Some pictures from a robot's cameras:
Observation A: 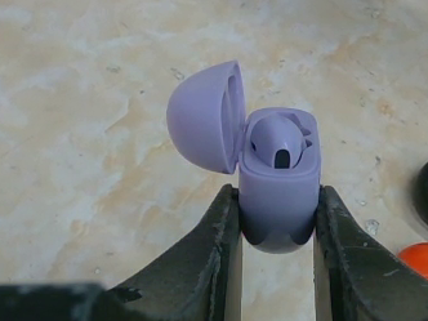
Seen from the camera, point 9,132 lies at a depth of 28.3cm.
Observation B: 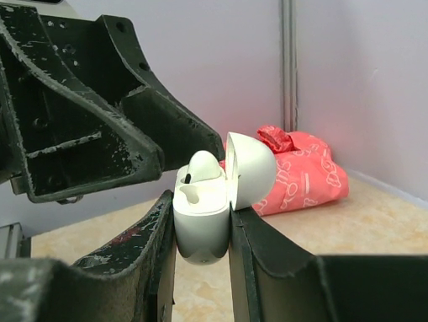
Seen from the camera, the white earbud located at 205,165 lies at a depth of 13.4cm.
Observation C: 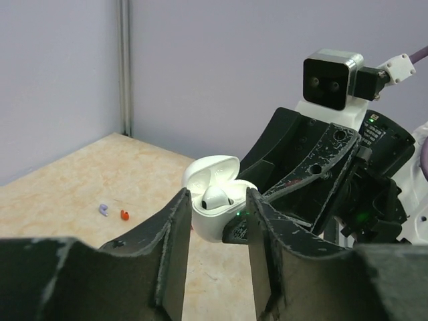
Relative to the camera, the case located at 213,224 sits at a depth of 14.6cm.
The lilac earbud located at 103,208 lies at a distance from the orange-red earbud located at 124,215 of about 5.3cm.
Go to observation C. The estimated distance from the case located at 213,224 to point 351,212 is 21.6cm.
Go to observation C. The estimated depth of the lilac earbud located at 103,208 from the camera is 56.5cm.
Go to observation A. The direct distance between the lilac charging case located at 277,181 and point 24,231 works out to 17.8cm.
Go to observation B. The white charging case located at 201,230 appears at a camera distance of 11.1cm.
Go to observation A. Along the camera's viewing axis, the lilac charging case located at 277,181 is 11.4cm out.
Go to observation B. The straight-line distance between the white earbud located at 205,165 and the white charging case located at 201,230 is 3.1cm.
